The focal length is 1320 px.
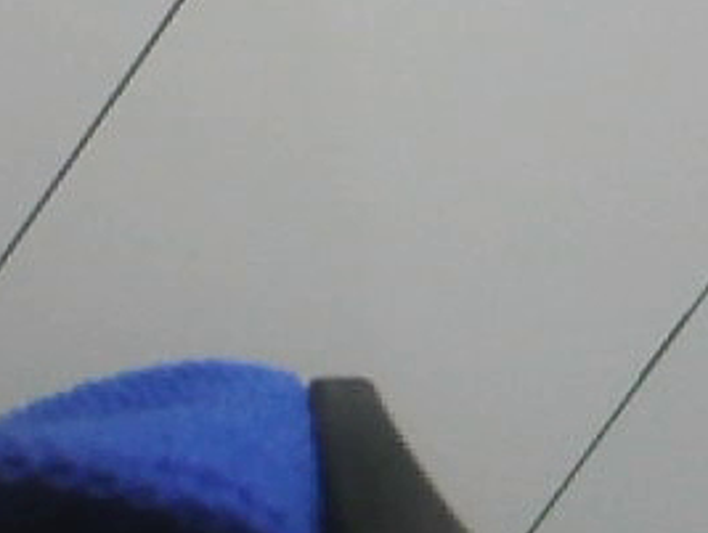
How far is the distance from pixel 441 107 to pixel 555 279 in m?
0.13

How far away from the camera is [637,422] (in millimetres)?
871

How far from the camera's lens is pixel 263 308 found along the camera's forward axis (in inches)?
34.57

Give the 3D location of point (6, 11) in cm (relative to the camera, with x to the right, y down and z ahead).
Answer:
(-22.9, -16.8, 85.6)

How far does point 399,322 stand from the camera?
0.87 m

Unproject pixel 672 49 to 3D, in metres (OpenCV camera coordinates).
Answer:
(0.196, -0.135, 0.822)

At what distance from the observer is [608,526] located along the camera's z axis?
2.905 ft

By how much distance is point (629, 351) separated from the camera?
86.4 centimetres

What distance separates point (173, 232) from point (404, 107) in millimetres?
174

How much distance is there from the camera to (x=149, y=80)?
0.85 m

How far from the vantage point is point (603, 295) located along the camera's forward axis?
85.8 centimetres

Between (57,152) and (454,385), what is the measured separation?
0.30 m

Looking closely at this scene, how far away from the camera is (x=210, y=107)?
85.4 cm

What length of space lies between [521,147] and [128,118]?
0.838 ft

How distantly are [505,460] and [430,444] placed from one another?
0.159 ft

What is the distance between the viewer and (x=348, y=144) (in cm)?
85.2

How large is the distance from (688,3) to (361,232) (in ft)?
0.81

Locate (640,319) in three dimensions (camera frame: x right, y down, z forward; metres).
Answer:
(0.181, 0.032, 0.860)
